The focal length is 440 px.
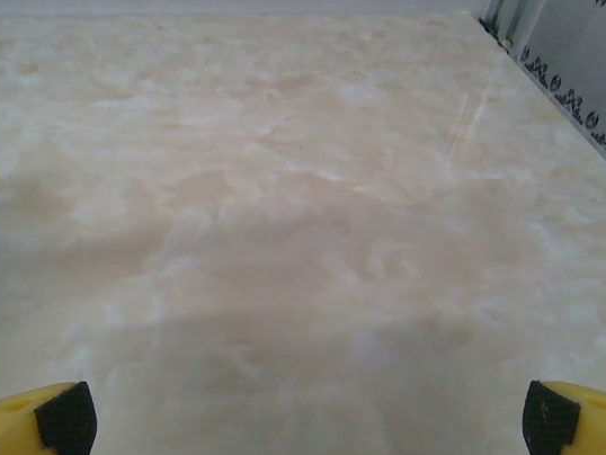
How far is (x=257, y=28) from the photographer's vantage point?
0.377 m

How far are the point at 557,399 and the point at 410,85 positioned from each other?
0.288m

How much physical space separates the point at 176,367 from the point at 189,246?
6.2 centimetres

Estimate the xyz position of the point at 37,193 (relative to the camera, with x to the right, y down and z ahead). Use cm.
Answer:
(-13.9, -1.8, 23.3)

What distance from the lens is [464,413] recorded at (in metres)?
0.167

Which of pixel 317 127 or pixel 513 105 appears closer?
pixel 317 127

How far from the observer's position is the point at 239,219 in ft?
0.751

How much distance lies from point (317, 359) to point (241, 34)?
29.1cm

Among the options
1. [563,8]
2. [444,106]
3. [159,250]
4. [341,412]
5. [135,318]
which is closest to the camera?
[341,412]

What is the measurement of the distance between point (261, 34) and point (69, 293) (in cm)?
26.9

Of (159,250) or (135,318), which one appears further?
(159,250)

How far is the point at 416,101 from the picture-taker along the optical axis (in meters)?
0.316

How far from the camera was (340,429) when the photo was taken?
161 mm

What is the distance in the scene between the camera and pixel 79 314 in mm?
186

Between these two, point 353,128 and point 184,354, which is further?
point 353,128

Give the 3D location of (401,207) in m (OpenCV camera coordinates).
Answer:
(0.054, -0.011, 0.242)

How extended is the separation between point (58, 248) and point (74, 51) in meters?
0.197

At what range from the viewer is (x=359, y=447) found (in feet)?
0.513

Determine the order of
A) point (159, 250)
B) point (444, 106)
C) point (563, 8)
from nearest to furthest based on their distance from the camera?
point (159, 250) < point (444, 106) < point (563, 8)

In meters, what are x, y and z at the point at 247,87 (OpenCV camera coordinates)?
(-0.039, -0.099, 0.315)

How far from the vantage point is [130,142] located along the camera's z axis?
266 millimetres

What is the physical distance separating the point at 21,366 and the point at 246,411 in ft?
0.292

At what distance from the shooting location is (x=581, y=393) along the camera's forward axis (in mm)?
80
